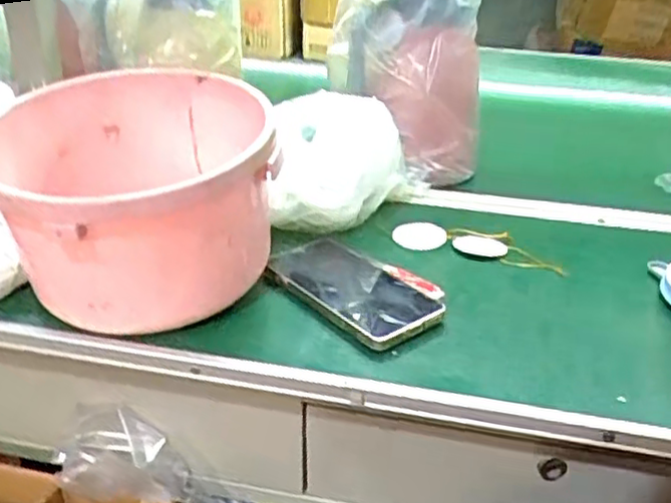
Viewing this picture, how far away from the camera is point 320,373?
50.2 cm

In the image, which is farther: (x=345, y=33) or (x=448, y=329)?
(x=345, y=33)

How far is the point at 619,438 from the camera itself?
18.01 inches

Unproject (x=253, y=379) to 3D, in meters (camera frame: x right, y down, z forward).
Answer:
(-0.059, 0.093, 0.512)

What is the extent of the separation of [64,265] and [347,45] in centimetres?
42.6

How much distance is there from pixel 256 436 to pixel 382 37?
480 millimetres

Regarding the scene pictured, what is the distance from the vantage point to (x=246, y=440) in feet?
1.935

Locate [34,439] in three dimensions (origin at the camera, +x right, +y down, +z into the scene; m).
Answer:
(-0.273, 0.171, 0.653)

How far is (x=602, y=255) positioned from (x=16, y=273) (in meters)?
0.548

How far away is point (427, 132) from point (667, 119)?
800 mm

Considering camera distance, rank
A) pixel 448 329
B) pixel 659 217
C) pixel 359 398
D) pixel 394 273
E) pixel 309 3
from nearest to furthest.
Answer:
pixel 359 398 < pixel 448 329 < pixel 394 273 < pixel 659 217 < pixel 309 3

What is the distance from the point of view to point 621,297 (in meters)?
0.631

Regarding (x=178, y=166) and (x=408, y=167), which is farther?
(x=408, y=167)

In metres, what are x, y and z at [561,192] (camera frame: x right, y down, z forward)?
(0.417, -0.109, 1.273)

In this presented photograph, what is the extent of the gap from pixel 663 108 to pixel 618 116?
0.144 meters

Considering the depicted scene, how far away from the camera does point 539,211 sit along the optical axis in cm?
78.9

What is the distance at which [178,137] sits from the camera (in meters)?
0.672

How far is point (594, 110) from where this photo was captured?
1331 mm

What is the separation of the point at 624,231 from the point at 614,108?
2.166 ft

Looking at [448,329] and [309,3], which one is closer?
[448,329]

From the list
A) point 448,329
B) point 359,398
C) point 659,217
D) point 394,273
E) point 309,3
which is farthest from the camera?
point 309,3

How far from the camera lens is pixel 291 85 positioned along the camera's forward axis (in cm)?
159.5

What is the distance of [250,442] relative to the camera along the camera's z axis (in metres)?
0.589
